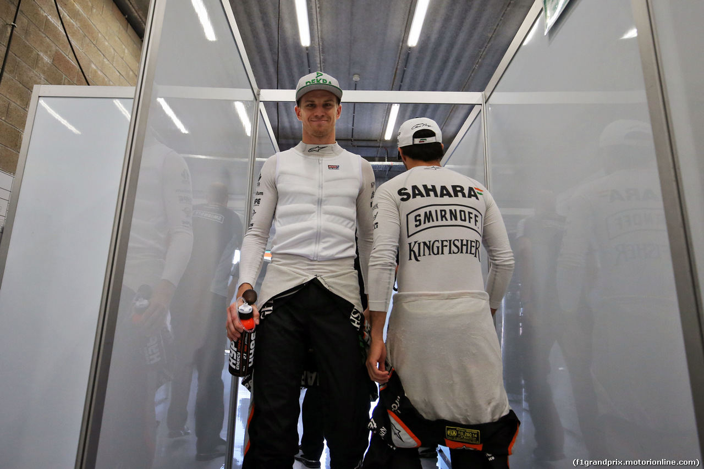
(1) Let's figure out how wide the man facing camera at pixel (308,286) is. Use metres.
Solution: approximately 0.45 metres
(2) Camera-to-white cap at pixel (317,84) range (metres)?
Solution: approximately 1.98 metres
